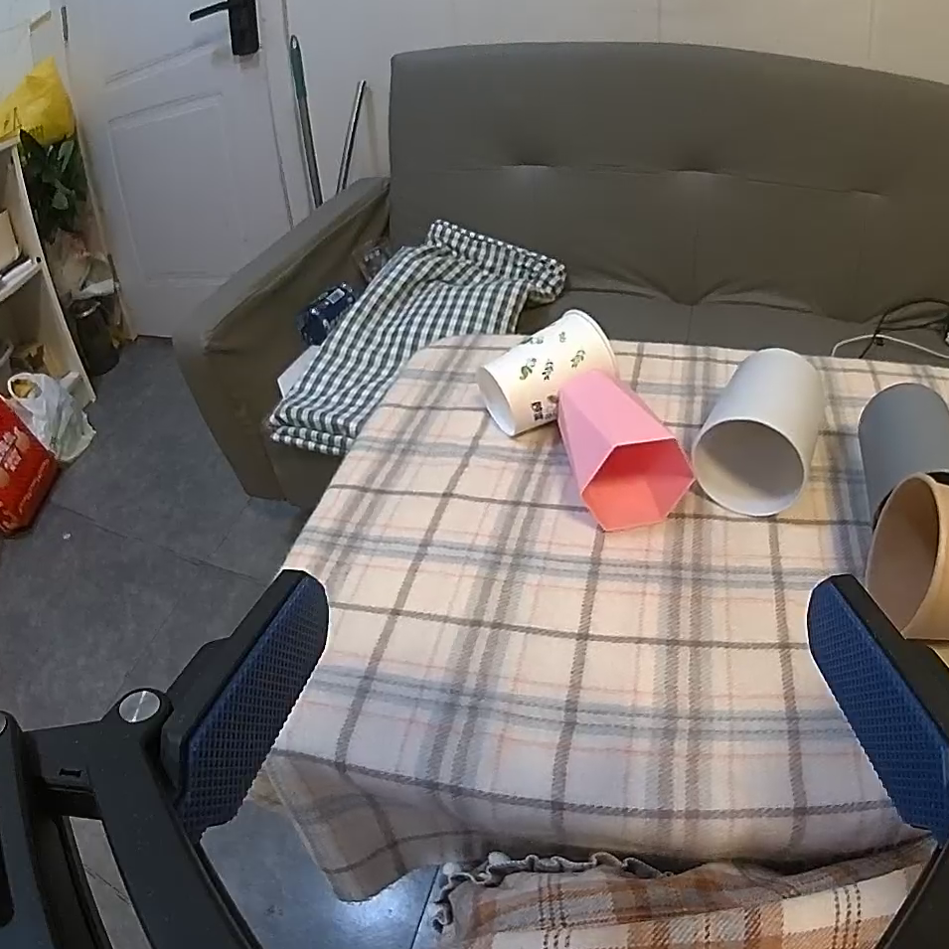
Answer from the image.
(1) If the plain white cup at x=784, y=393 gets towed away from the middle of the image, which side goes last, left or right?
Solution: left
(2) Which side of the frame should the arm head for if it wants to avoid the plain white cup: right or left?
Solution: left
